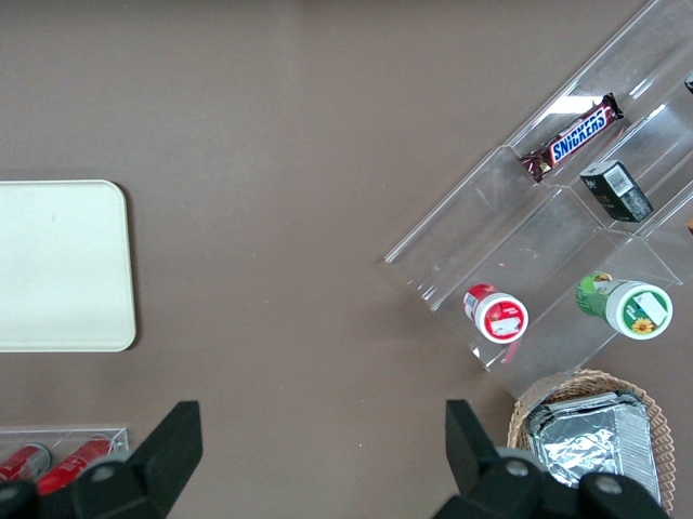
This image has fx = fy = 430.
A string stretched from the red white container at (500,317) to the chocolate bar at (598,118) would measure 28.9 cm.
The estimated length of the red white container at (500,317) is 7.6 cm.
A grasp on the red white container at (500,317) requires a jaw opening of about 4.5 cm.
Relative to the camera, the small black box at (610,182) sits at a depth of 46.2 cm.
